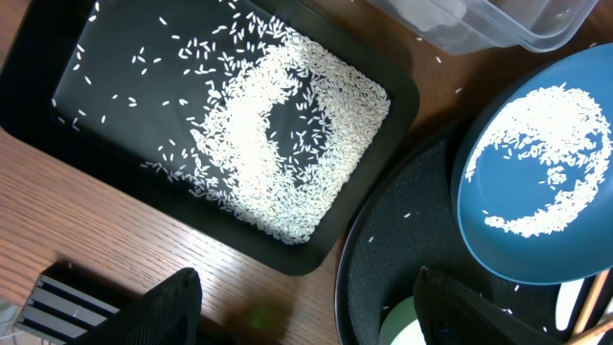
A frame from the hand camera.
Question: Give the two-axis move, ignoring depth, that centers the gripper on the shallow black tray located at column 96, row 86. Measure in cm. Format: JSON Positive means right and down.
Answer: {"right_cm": -17.7, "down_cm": -2.5}

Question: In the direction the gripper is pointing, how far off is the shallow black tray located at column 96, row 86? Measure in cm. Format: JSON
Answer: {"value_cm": 19.0}

